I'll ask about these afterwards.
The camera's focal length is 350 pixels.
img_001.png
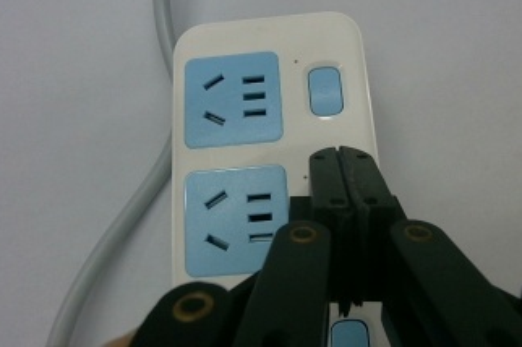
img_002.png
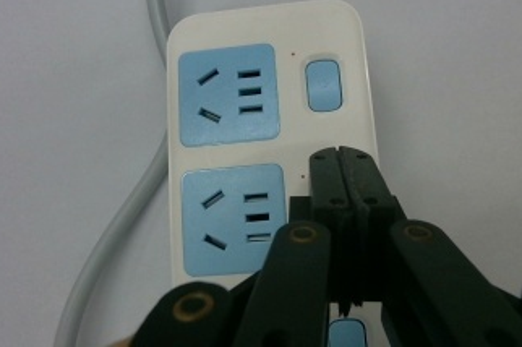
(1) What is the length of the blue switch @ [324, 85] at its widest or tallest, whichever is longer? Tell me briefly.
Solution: About 18 mm, I think.
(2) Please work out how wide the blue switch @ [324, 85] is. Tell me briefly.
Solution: Somewhere near 11 mm.
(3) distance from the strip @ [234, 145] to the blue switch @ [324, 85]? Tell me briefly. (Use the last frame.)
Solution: Best guess: 37 mm.
